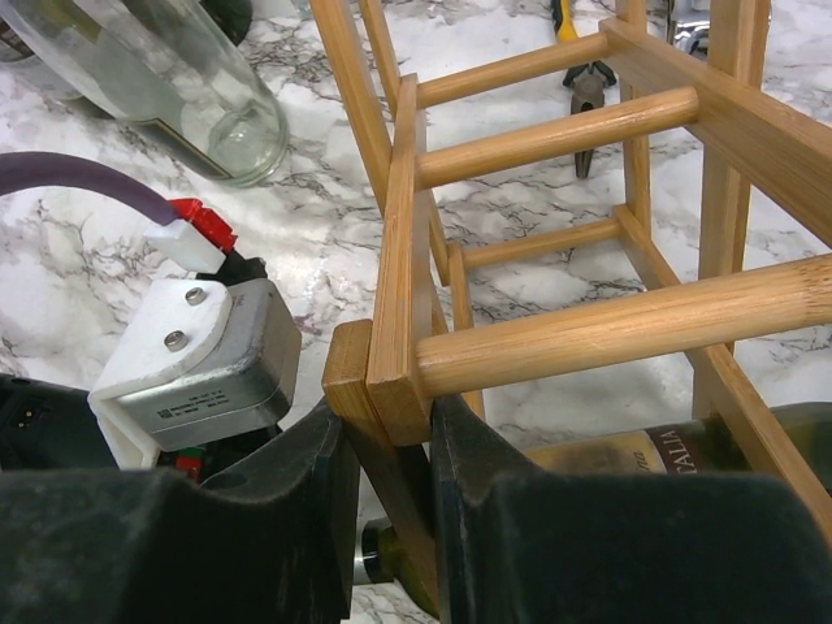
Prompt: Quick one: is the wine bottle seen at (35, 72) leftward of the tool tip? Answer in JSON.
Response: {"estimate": true}

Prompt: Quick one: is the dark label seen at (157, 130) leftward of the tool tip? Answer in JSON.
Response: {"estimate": true}

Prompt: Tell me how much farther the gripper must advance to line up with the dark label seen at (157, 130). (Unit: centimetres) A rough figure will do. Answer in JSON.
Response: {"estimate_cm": 19}

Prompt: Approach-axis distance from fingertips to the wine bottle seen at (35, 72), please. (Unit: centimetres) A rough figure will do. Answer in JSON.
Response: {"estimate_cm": 28}

